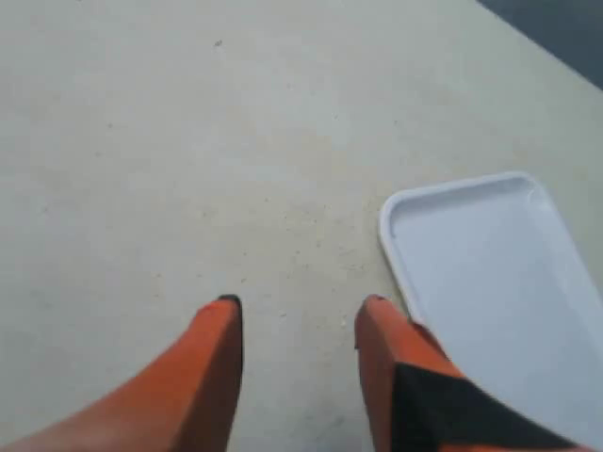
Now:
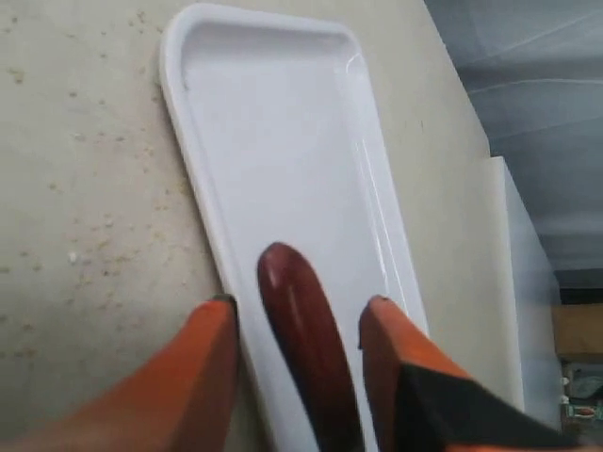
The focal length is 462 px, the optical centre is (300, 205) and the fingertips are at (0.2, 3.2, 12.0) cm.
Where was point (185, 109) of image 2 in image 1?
[393, 248]
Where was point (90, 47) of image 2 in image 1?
[345, 223]
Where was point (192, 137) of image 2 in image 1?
[396, 263]
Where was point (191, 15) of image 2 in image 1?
[394, 199]
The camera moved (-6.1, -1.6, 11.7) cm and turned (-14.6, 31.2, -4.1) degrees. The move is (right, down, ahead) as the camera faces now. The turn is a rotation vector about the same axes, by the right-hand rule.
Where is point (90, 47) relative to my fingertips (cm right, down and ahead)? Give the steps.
In image 1: (345, 223)
Lens distortion: small
With the camera's turn undone = (345, 223) rotated by (14.6, -31.2, 4.1) degrees = (78, 90)
Shift in y = 90 − 47 = 43 px
Pixels from centre = 90 − 205 = -115 px
Depth = (focal length × move down − pixels from centre × move ahead) / shift = (462 × (-1.6) − (-115) × 11.7) / 43 = (-739.2 − (-1345.5)) / 43 = 606.3 / 43 = 14.1 cm
Right of the camera ≈ -6.3 cm
Down from the camera ≈ -4.8 cm
From the fingertips = (right, down, depth) − fingertips = (-6.3, -4.8, 14.1) − (0.2, 3.2, 12.0) = (-6.5, -8.0, 2.1) cm
Would the fingertips close on that exact spot? no
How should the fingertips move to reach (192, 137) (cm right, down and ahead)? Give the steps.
In image 1: (396, 263)
Lens distortion: small
With the camera's turn undone = (396, 263) rotated by (14.6, -31.2, 4.1) degrees = (135, 139)
Shift in x = 135 − 192 = -57 px
Pixels from centre = 135 − 300 = -165 px
Depth = (focal length × move right − pixels from centre × move ahead) / shift = (462 × (-6.1) − (-165) × 11.7) / (-57) = (-2818.2 − (-1930.5)) / (-57) = -887.7 / (-57) = 15.6 cm
Right of the camera = (x − centre x) × depth / focal length = (192 − 300) × 15.6 / 462 = -3.6 cm
Down from the camera = (y − centre y) × depth / focal length = (137 − 205) × 15.6 / 462 = -2.3 cm
From the fingertips = (right, down, depth) − fingertips = (-3.6, -2.3, 15.6) − (0.2, 3.2, 12.0) = (-3.8, -5.5, 3.6) cm
Would the fingertips close on that exact spot? no
